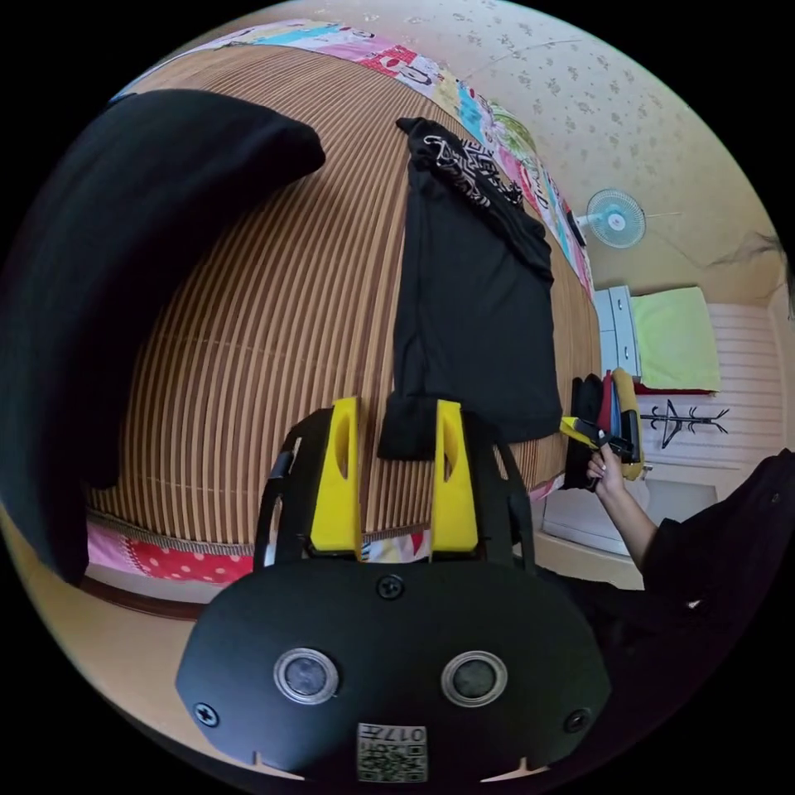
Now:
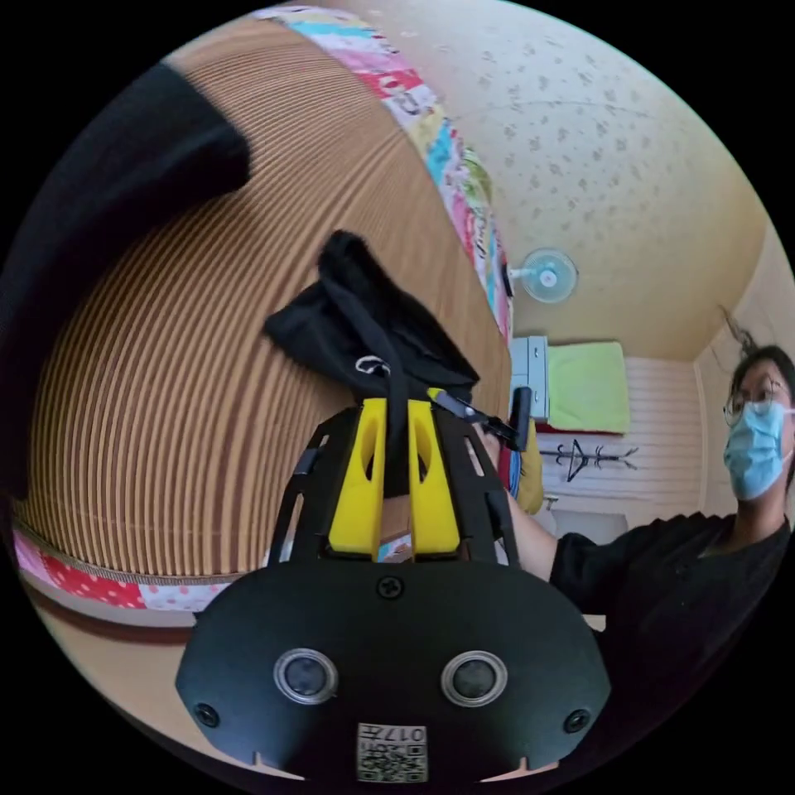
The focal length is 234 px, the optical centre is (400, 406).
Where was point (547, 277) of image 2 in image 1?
[615, 221]
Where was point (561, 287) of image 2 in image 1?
[631, 230]
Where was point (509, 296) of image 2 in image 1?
[582, 245]
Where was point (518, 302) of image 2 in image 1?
[592, 251]
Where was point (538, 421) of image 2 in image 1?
[634, 381]
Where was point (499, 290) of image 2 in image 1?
[571, 240]
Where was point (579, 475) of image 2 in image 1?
[673, 441]
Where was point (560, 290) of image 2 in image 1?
[630, 233]
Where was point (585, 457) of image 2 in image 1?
[679, 420]
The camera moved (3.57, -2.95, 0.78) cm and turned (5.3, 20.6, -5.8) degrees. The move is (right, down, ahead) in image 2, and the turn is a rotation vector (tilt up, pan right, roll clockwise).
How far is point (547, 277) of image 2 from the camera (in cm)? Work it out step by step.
Same point in image 1: (615, 221)
Lens distortion: too large to triangulate
Depth ≈ 111.1 cm
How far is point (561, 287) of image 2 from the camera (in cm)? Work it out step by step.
Same point in image 1: (631, 230)
Lens distortion: too large to triangulate
Depth ≈ 110.6 cm
